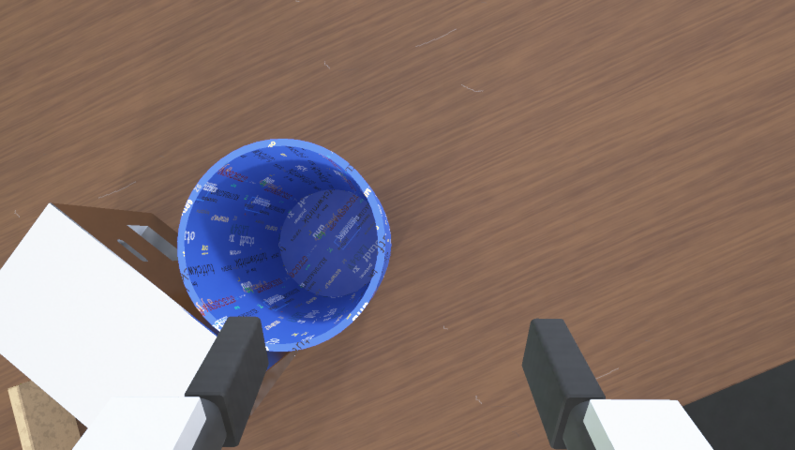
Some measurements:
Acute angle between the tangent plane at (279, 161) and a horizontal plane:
88°
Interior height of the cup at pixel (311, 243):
10 cm
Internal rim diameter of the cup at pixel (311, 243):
9 cm
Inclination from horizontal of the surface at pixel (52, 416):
90°
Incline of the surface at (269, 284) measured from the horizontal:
85°
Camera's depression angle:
86°
